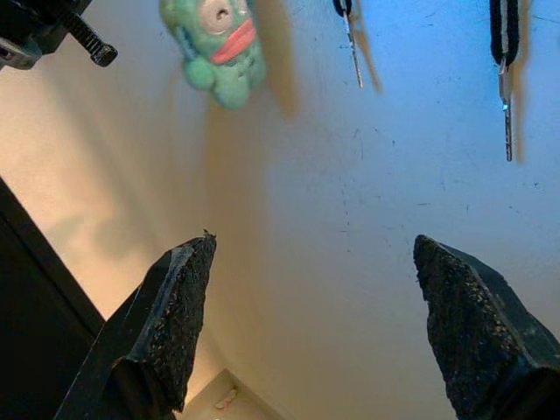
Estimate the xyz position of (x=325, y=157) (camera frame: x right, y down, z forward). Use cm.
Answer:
(3.7, -3.9, 28.9)

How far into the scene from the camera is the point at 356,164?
0.267m

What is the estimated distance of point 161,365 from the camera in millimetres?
71

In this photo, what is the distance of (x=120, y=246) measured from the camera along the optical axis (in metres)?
0.808

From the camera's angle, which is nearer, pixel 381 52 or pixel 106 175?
pixel 381 52

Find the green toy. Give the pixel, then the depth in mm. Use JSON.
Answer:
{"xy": [216, 45], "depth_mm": 253}

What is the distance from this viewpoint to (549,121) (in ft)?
0.547

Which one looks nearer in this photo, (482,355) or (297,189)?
(482,355)

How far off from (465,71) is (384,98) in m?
0.052

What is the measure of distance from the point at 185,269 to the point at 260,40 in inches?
9.74

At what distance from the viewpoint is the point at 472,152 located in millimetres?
199

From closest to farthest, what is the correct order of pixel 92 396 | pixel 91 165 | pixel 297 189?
pixel 92 396 → pixel 297 189 → pixel 91 165

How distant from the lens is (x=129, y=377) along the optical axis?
6.7cm

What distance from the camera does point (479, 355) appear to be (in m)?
0.076

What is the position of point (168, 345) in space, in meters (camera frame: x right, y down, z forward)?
(-0.024, 0.030, 0.075)

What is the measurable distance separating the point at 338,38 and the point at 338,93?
0.036 m

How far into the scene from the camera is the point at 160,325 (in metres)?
0.072

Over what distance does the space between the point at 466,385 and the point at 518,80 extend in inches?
6.06
